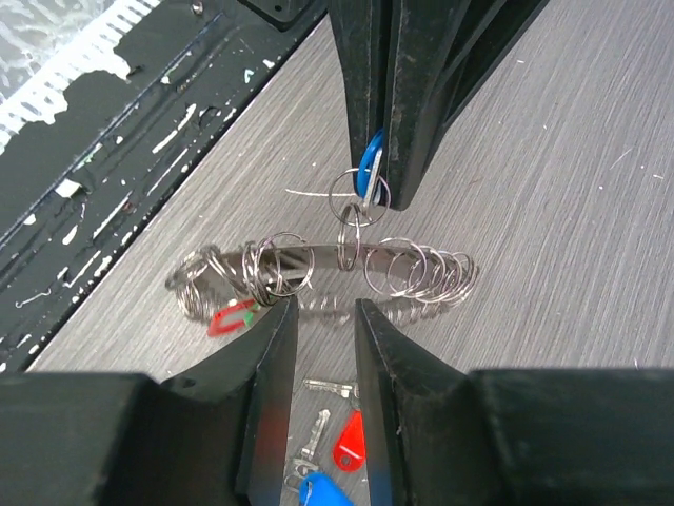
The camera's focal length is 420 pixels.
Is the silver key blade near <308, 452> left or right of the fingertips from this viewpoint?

left

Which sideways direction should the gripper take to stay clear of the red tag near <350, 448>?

left

